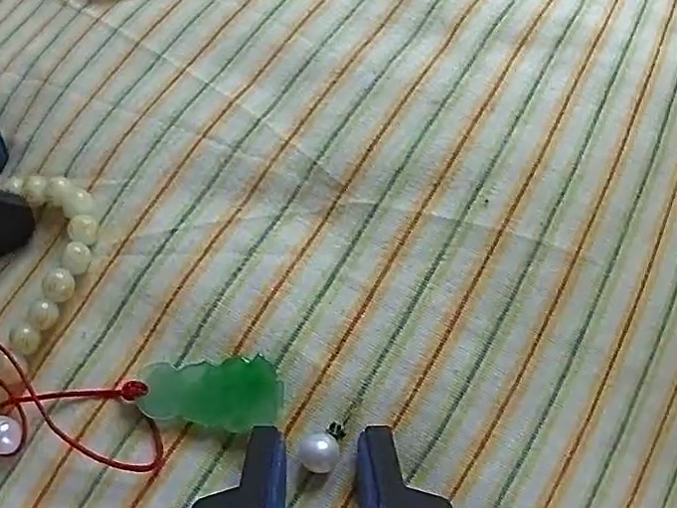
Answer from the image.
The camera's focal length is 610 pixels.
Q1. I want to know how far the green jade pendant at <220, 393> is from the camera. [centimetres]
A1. Looks like 12.5 centimetres.

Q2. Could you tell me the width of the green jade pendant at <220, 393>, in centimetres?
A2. About 1.5 centimetres, judging by the image.

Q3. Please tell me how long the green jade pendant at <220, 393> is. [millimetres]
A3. 31 millimetres.

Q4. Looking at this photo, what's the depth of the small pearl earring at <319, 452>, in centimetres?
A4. 11.9 centimetres, roughly.

